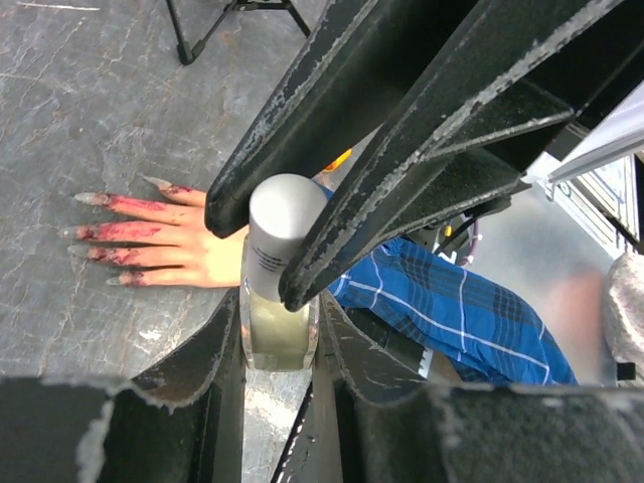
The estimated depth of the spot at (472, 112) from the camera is 0.072 metres.
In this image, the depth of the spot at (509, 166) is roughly 0.120 metres.
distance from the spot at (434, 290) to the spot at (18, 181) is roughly 0.406 metres
